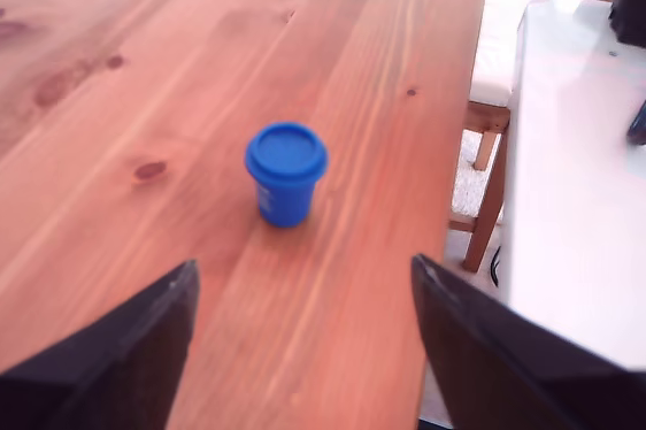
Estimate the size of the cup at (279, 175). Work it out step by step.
True span: about 4.7 cm
Opposite edges: (263, 216), (300, 124)
Apparent span = sqrt((300 - 263)^2 + (216 - 124)^2) = 99 px
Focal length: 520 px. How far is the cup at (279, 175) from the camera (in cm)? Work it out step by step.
Distance = focal length * true span / apparent span = 520 * 4.7 / 99 = 24.7 cm
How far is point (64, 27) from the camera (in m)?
0.360
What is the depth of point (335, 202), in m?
0.260
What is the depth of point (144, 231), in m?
0.243
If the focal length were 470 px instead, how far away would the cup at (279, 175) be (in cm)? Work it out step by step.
Distance = focal length * true span / apparent span = 470 * 4.7 / 99 = 22.3 cm
